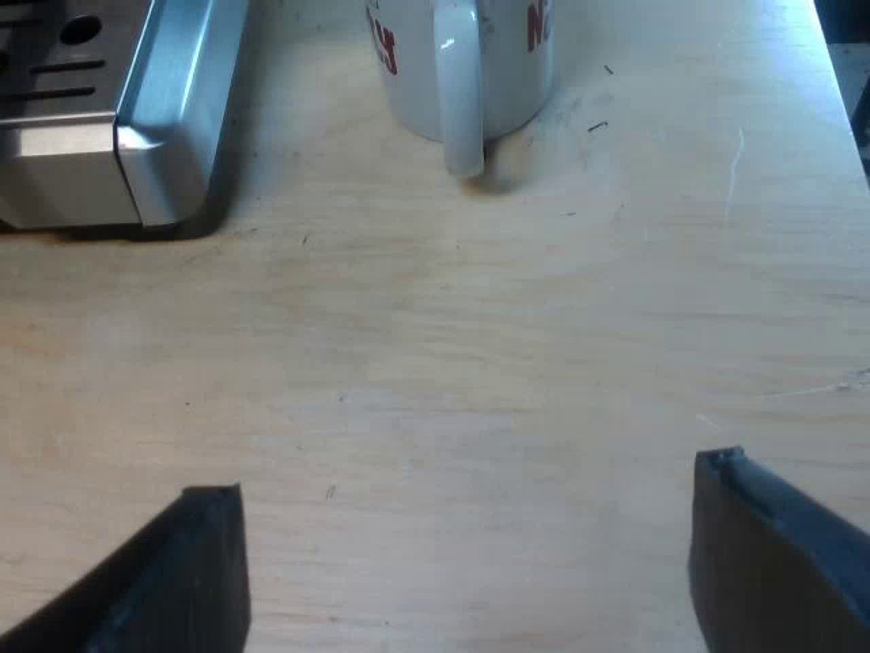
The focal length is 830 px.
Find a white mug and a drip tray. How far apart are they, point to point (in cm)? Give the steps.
White mug: at (466, 64), depth ≈ 30.7 cm
Drip tray: at (116, 87), depth ≈ 34.0 cm
Gap across the image ≈ 14.1 cm
Depth gap = 34.0 - 30.7 = 3.3 cm
Distance = √(gap across the image² + depth gap²) = √(14.1² + 3.3²) = 14.5 cm
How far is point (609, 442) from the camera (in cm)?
29.9
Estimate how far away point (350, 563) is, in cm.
28.4
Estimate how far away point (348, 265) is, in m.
0.353
